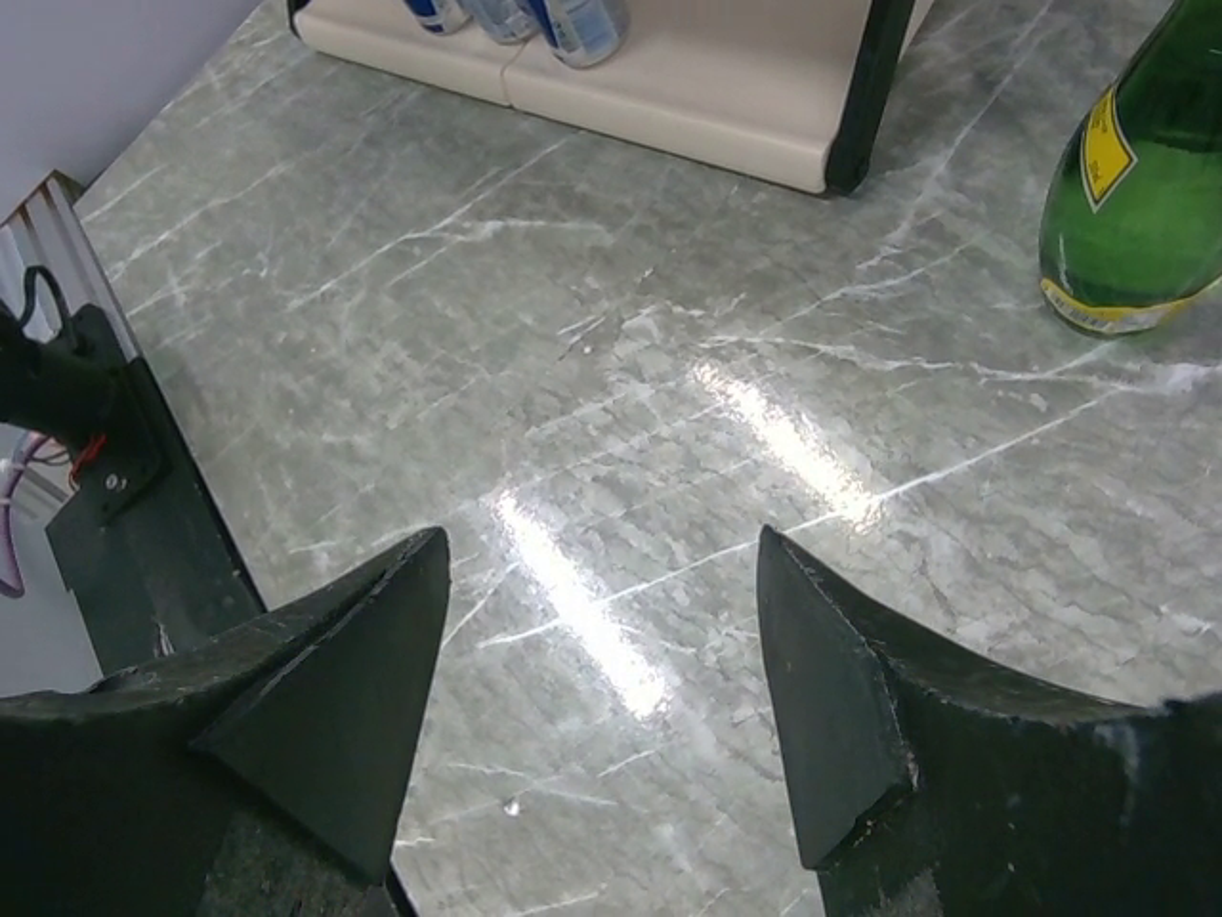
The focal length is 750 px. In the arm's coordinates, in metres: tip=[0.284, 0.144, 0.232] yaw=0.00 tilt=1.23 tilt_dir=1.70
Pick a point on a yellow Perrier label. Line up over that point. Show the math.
Yellow Perrier label: at (1110, 157)
Going straight down, the gripper lands at: (791, 641)
Error right in the picture ≈ 0.135 m
Error up in the picture ≈ 0.141 m
Picture right, in the arm's axes = (cos(yaw), sin(yaw)) = (cos(0.00), sin(0.00)) = (1.000, 0.000)
Picture up, in the arm's axes = (-sin(yaw), cos(yaw)) = (0.000, 1.000)
Move = error right × picture right + error up × picture up = 0.135 × (1.000, 0.000) + 0.141 × (0.000, 1.000) = (0.135, 0.141) m
Target = tip + move = (0.284, 0.144) + (0.135, 0.141) = (0.419, 0.285) m
Distance to move = √(0.135² + 0.141²) = 0.195 m
Lined up before the move (within 0.02 m)? 0.195 ≥ 0.02, so no
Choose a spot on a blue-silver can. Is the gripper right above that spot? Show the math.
Blue-silver can: at (583, 29)
Going straight down, the gripper lands at: (791, 641)
Error right in the picture ≈ -0.084 m
Error up in the picture ≈ 0.343 m
Picture right, in the arm's axes = (cos(yaw), sin(yaw)) = (cos(0.00), sin(0.00)) = (1.000, 0.000)
Picture up, in the arm's axes = (-sin(yaw), cos(yaw)) = (0.000, 1.000)
Move = error right × picture right + error up × picture up = -0.084 × (1.000, 0.000) + 0.343 × (0.000, 1.000) = (-0.084, 0.343) m
Target = tip + move = (0.284, 0.144) + (-0.084, 0.343) = (0.200, 0.487) m
Distance to move = √((-0.084)² + 0.343²) = 0.353 m
Lined up (within 0.02 m)? 0.353 ≥ 0.02, so no
